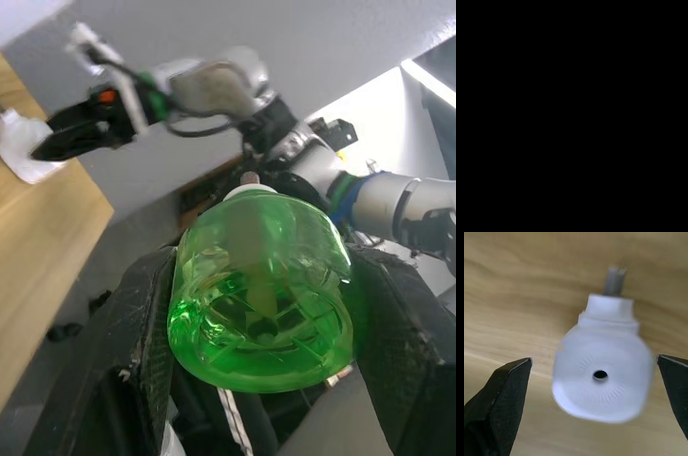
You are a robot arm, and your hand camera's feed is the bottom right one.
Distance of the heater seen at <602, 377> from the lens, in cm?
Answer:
9.4 centimetres
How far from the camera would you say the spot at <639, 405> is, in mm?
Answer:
100 millimetres
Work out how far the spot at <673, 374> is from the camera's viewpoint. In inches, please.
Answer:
3.4 inches
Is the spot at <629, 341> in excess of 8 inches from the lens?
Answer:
No
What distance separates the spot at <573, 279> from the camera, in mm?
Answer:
127 millimetres
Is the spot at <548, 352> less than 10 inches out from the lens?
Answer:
Yes
